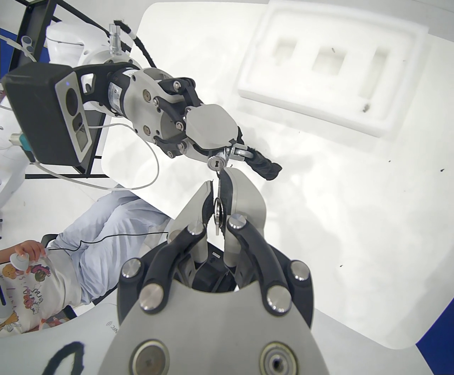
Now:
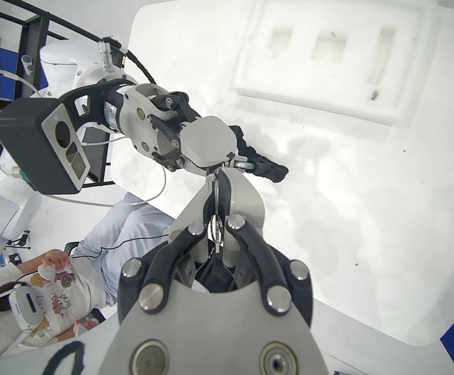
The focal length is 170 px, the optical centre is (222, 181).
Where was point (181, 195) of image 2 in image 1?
[174, 190]
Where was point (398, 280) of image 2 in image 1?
[379, 283]
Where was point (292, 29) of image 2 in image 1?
[296, 41]
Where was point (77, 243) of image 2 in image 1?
[55, 236]
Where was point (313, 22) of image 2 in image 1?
[315, 37]
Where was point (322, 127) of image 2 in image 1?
[316, 134]
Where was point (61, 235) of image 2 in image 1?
[37, 227]
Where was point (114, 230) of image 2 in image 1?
[97, 224]
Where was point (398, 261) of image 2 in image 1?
[380, 265]
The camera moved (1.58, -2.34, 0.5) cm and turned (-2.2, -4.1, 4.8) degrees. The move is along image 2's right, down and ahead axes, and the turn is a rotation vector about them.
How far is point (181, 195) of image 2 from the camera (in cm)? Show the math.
Same point in image 1: (174, 190)
Lens distortion: small
With the camera's turn undone = (174, 190) rotated by (2.2, 4.1, -4.8) degrees = (188, 187)
Disparity in y = 187 - 195 = -8 px, too small to triangulate
Depth by eye ≈ 49.8 cm
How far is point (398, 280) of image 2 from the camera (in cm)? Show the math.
Same point in image 1: (379, 283)
Lens distortion: too large to triangulate
Depth by eye ≈ 29.3 cm
